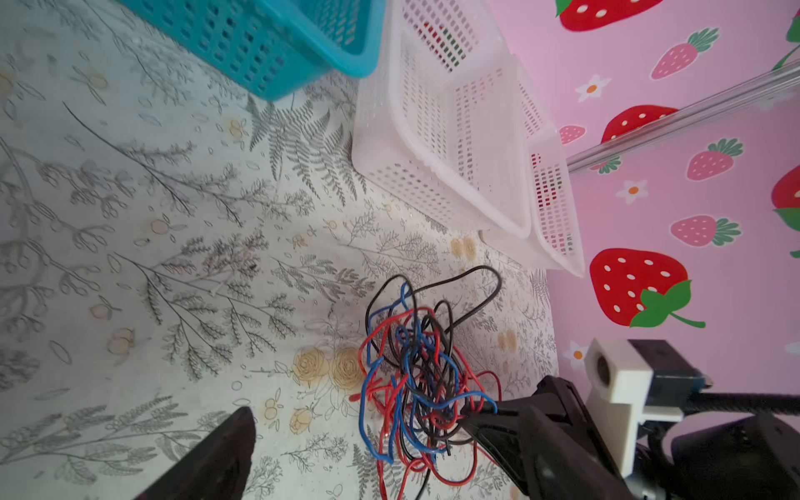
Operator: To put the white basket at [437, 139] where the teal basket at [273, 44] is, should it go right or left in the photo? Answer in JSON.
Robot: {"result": "left"}
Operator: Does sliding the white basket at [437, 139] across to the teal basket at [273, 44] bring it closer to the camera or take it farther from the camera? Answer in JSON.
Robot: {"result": "closer"}
